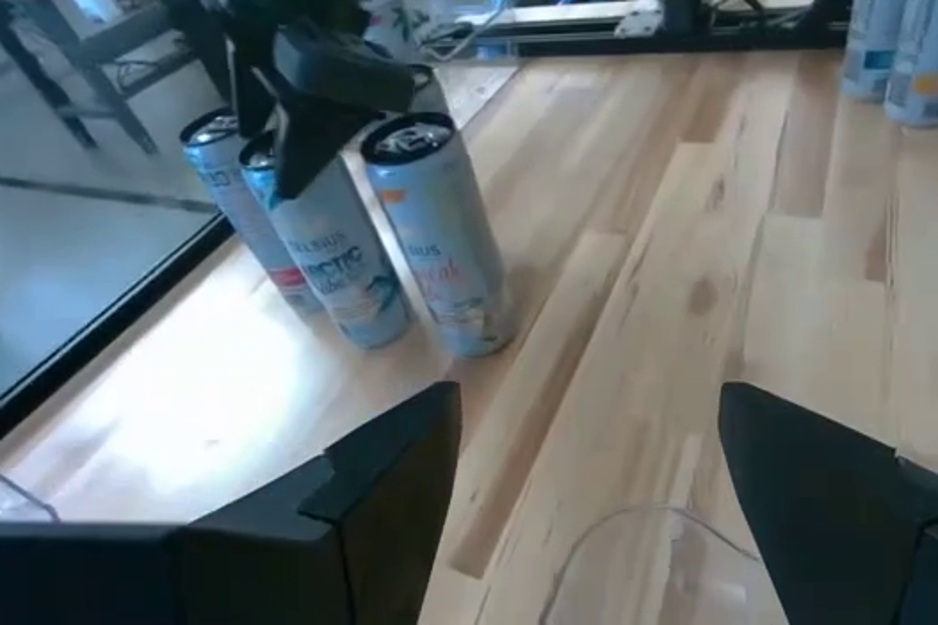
Q1. Find the offset of the silvery soda can located at (419,162) from the fingertip point, expressed in the gripper frame.
A: 8 cm left, then 2 cm up, then 21 cm forward
B: 8 cm left, then 2 cm down, then 21 cm forward
C: 8 cm right, then 2 cm up, then 21 cm forward
D: 8 cm right, then 2 cm down, then 21 cm forward
A1. A

